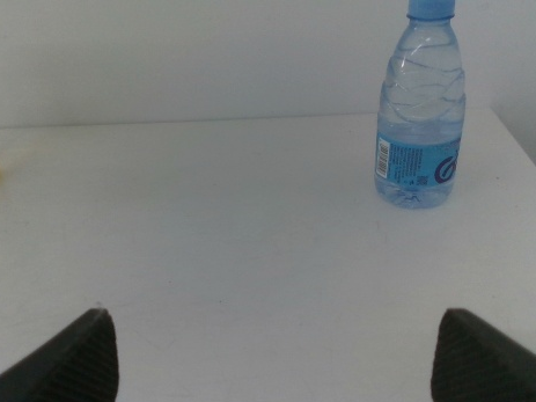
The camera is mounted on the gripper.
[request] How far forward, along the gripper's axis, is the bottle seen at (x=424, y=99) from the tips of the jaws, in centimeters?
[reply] 29.8
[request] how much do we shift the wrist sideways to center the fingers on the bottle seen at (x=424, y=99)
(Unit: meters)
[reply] 0.125 to the right
